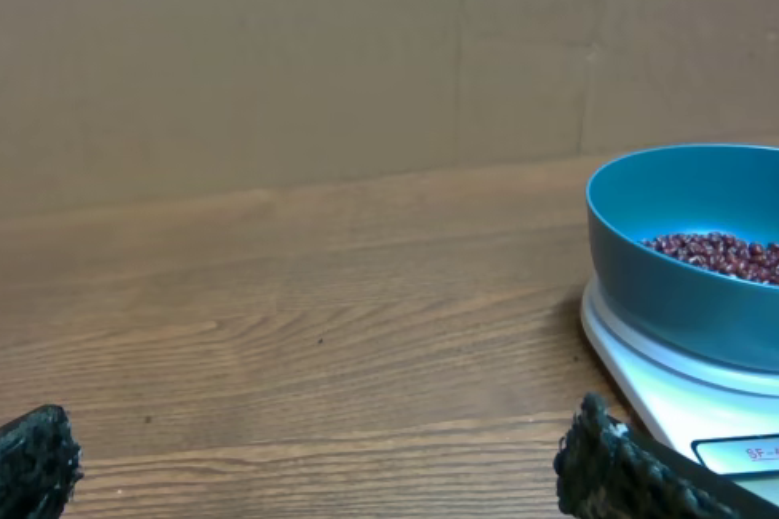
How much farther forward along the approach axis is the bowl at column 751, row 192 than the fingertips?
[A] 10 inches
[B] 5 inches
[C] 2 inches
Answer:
A
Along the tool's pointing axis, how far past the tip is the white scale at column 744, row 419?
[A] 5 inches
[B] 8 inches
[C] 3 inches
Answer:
A
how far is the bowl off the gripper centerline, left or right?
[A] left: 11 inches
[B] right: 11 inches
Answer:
B
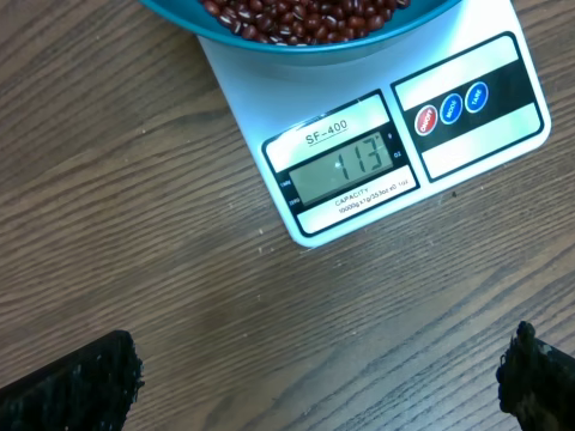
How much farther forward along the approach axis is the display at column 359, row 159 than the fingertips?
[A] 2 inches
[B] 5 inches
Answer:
B
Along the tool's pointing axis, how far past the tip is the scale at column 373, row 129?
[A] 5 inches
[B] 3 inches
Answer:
A
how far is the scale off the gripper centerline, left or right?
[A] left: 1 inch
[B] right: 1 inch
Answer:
B
